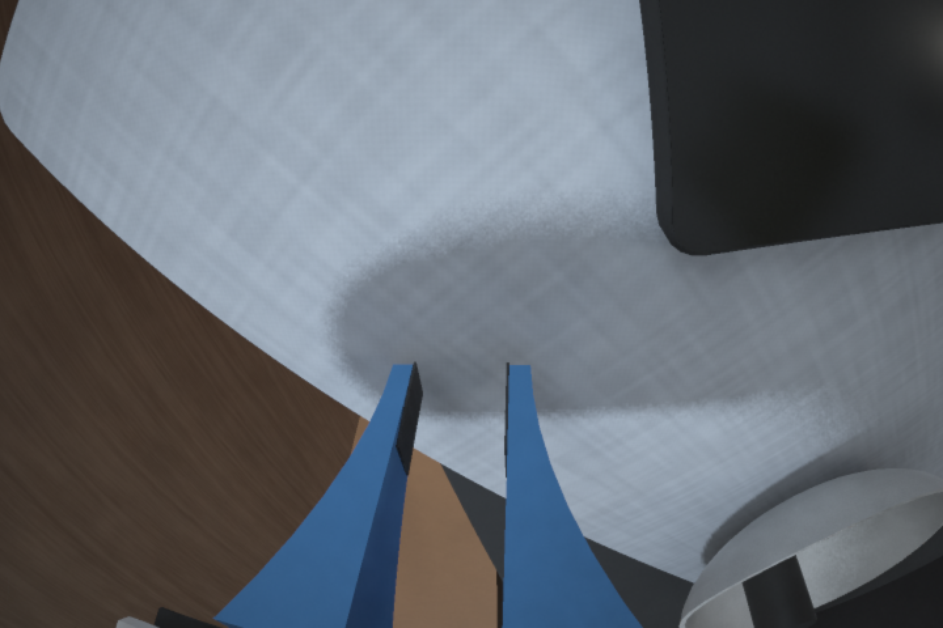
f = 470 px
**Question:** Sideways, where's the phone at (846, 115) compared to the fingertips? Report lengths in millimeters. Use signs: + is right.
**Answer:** 89

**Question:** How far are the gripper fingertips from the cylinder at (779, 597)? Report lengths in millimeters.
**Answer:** 199

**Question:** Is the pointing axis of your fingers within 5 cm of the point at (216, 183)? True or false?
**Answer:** False.

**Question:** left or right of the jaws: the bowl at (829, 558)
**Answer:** right

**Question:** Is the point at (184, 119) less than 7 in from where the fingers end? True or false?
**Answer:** True.

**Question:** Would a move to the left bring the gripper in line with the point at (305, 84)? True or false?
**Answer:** True.

